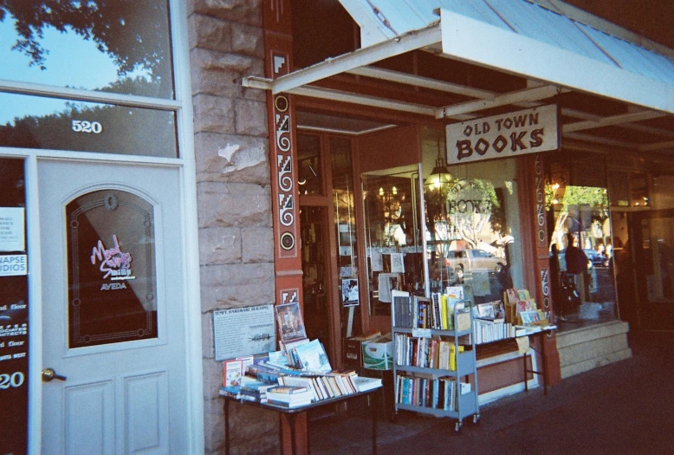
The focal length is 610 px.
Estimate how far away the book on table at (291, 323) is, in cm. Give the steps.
Edge pixels: (286, 303), (294, 341)
Real size ≈ 32.9 cm
Apparent size = √((294 - 286)² + (341 - 303)²) = 39 px
Distance = focal length · real size / apparent size = 610 · 32.9 / 39 = 514.6 cm
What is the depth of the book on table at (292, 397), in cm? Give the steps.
Edge pixels: (265, 397), (313, 397)
Real size ≈ 31.7 cm
Apparent size = 313 - 265 = 48 px
Distance = focal length · real size / apparent size = 610 · 31.7 / 48 = 402.9 cm
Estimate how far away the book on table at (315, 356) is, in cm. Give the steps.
Edge pixels: (309, 341), (321, 373)
Real size ≈ 27.3 cm
Apparent size = √((321 - 309)² + (373 - 341)²) = 34 px
Distance = focal length · real size / apparent size = 610 · 27.3 / 34 = 489.8 cm
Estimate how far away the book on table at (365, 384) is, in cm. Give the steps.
Edge pixels: (352, 382), (382, 384)
Real size ≈ 22.7 cm
Apparent size = √((382 - 352)² + (384 - 382)²) = 30 px
Distance = focal length · real size / apparent size = 610 · 22.7 / 30 = 461.6 cm
